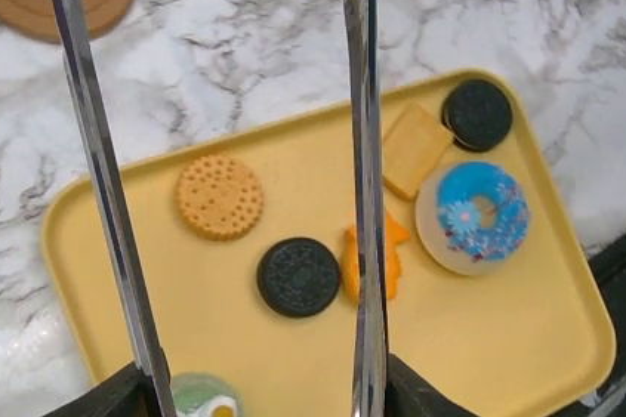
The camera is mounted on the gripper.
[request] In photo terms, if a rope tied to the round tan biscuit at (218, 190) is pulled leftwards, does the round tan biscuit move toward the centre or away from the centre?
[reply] away from the centre
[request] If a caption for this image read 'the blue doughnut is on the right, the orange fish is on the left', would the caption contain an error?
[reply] no
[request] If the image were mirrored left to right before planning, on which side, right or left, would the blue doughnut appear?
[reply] left
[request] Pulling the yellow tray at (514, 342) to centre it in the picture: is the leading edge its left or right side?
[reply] left
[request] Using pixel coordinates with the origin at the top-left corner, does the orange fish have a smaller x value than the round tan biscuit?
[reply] no
